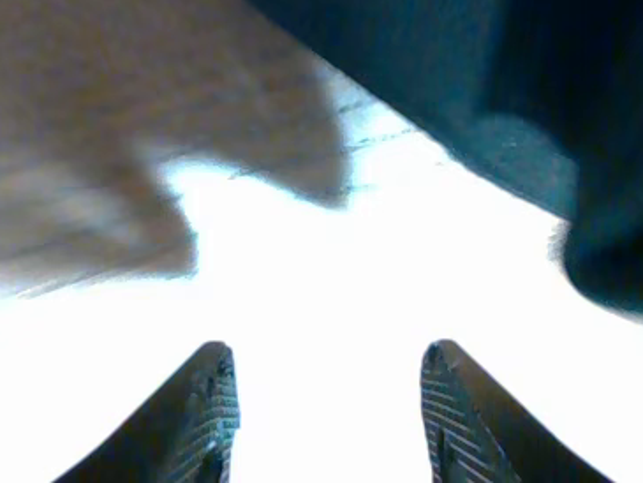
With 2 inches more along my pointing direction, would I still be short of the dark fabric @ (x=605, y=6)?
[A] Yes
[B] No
[B]
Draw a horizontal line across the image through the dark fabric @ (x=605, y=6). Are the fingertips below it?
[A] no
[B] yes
[B]
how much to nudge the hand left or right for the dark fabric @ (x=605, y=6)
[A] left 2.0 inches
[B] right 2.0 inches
[B]
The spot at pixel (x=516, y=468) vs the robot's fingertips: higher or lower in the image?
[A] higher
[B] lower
[B]
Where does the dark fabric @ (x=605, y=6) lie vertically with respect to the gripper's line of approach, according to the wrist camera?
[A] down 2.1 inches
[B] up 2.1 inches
[B]
